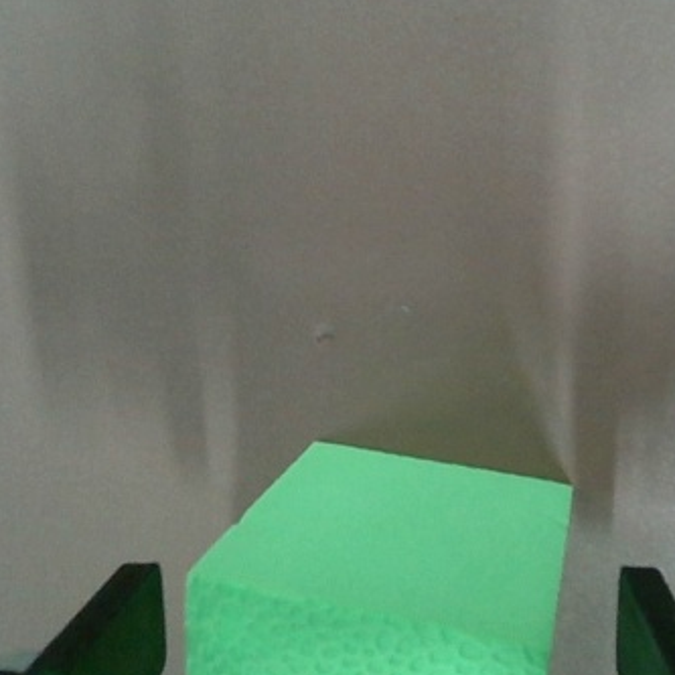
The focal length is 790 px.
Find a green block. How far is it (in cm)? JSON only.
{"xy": [373, 613], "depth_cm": 11.8}
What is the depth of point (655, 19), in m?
0.150
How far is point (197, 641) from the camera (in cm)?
12.4
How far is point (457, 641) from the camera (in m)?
0.116
